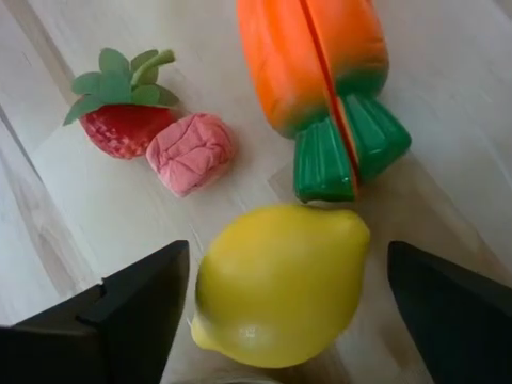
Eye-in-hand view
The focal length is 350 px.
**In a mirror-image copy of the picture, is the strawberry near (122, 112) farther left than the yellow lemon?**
No

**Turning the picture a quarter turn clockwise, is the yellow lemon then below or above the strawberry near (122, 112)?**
Below

